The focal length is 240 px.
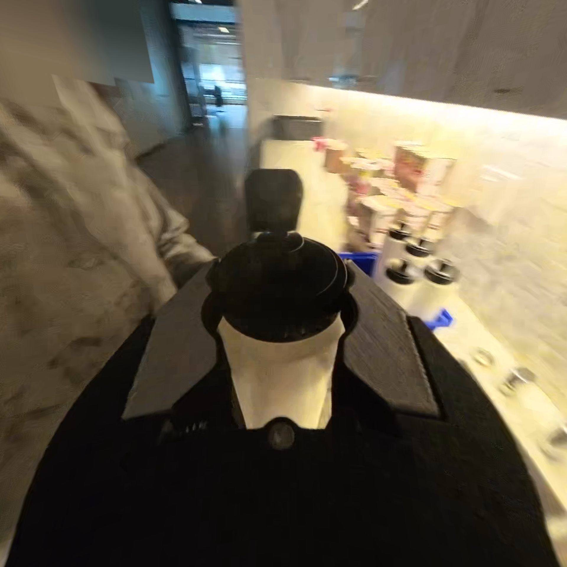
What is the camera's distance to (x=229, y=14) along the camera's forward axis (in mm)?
4829

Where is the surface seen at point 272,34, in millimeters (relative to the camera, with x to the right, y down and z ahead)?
(-101, -2326, 2221)

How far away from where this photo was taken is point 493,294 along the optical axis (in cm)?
60.6

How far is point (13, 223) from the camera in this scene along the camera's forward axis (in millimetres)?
163

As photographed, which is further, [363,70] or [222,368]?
[363,70]

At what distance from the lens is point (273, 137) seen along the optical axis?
2.514 metres

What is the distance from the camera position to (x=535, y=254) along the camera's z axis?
1.668 feet

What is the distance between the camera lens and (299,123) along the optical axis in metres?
2.392

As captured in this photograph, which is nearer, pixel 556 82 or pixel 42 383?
pixel 42 383

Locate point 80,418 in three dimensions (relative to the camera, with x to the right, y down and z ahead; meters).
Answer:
(-0.050, 0.033, 0.058)

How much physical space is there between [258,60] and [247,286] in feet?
10.340

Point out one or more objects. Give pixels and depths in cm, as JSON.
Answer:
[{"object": "pale counter", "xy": [460, 347], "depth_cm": 58.2}, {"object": "blue bin", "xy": [441, 319], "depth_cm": 52.5}, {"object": "black cap", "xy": [276, 291], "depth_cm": 10.6}]

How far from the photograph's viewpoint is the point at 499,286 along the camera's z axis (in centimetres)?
58.9

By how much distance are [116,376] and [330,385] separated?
538 mm

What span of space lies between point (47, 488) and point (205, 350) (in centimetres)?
4.1

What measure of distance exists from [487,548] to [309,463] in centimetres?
3.0

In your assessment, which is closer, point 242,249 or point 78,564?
point 78,564

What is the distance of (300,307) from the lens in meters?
0.104
